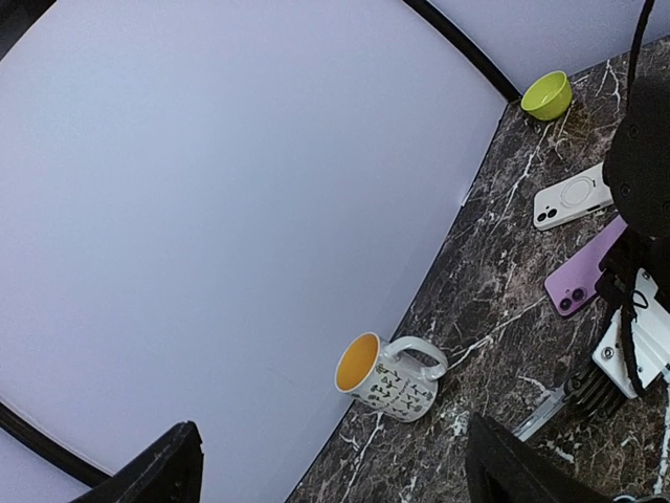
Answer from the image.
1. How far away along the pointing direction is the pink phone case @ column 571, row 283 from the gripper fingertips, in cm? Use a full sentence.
Depth-wise, along the approach, the pink phone case @ column 571, row 283 lies in front of the fingers by 24.5cm.
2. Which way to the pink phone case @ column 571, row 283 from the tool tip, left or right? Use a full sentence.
Relative to the end effector, the pink phone case @ column 571, row 283 falls on the right.
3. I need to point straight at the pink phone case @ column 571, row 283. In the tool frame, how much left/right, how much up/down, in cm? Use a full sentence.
In the tool frame, pointing the fingers straight at the pink phone case @ column 571, row 283 calls for a shift of 28.0cm right and 8.8cm down.
